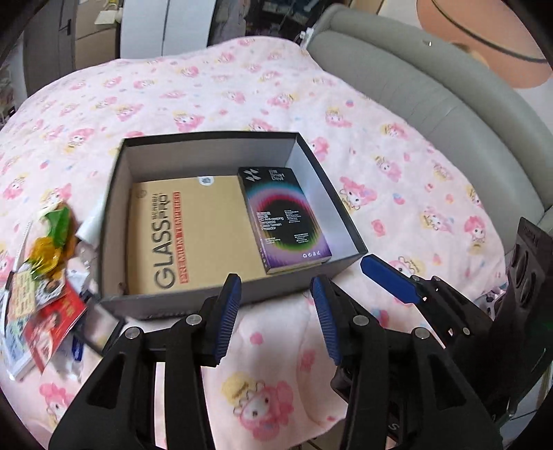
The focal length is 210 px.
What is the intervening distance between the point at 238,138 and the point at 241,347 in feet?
1.00

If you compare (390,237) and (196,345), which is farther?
(390,237)

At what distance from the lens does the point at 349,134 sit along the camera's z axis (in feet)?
1.68

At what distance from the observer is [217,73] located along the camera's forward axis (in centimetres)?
67.9

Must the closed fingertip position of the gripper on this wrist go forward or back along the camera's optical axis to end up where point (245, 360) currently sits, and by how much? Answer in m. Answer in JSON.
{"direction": "forward", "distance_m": 0.091}

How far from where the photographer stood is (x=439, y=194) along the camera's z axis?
40.8 centimetres

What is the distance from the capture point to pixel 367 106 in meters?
0.57

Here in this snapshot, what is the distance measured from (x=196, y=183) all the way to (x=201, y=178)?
14 mm

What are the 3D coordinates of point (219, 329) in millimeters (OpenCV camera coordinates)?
(-22, 41, 75)

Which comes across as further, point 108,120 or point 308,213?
point 108,120

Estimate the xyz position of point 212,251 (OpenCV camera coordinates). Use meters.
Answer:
(-0.086, 0.034, 0.280)

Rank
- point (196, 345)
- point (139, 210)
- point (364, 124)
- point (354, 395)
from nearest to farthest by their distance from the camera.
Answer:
point (354, 395) → point (196, 345) → point (139, 210) → point (364, 124)

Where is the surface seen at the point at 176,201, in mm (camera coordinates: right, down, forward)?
(-153, -38, 302)

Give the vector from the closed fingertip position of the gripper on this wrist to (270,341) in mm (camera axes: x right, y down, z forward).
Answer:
(-7, 112, 113)

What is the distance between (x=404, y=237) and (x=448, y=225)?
15.2 centimetres

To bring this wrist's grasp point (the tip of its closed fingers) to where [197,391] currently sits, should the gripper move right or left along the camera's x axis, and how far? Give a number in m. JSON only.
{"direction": "left", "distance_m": 0.022}

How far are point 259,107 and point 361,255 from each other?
1.722ft

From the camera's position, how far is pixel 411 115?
22.73 inches

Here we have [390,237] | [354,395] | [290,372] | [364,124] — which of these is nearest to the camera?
[354,395]

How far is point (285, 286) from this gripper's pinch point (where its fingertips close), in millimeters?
114

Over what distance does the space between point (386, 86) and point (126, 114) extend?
0.93 metres

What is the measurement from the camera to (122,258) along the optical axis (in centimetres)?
21.9

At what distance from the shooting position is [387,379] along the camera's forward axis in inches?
1.77

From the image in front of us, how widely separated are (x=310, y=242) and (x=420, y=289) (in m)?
0.19

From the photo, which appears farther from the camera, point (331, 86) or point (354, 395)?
point (331, 86)

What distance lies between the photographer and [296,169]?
0.38m

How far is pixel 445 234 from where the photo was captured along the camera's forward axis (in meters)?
0.34
